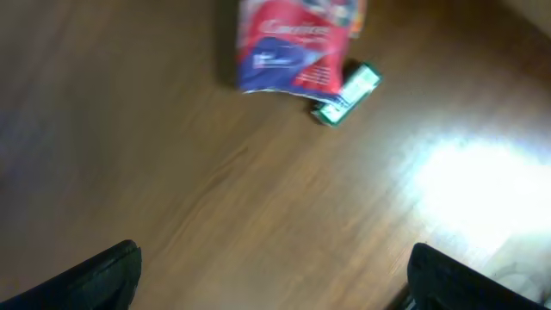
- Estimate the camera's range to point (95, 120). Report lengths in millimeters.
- Around 417 millimeters.
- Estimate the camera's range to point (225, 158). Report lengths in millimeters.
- Around 413 millimeters.
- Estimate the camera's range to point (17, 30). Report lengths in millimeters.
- Around 413 millimeters.
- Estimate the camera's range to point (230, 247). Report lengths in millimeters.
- Around 421 millimeters.
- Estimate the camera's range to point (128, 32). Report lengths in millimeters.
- Around 407 millimeters.
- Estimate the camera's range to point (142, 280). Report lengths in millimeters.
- Around 430 millimeters.
